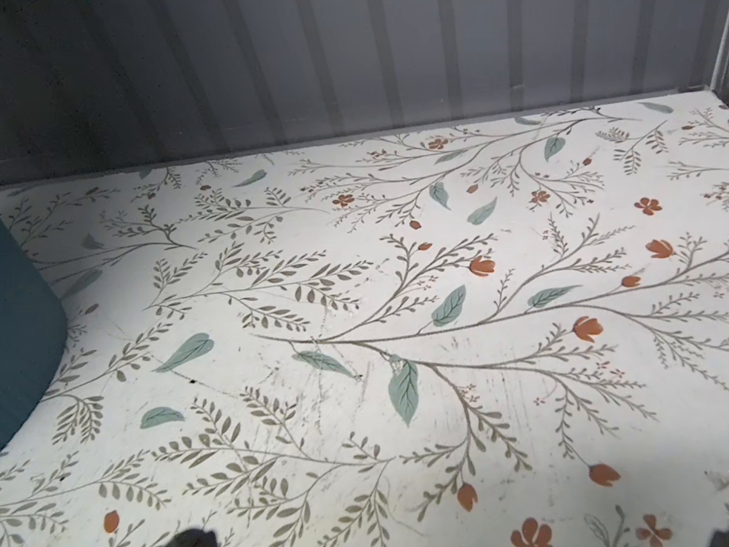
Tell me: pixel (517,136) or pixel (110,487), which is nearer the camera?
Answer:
Pixel (110,487)
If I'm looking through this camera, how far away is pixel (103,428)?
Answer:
28.1 centimeters
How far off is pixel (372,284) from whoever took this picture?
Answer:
30.6 centimeters
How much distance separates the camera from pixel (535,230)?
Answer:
30.4 centimeters
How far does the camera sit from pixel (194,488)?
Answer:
24.3 centimeters
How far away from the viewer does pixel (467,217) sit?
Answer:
33.0 centimeters
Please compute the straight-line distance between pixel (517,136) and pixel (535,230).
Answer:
11.2 centimeters
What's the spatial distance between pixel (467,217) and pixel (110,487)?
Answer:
23.4 centimeters
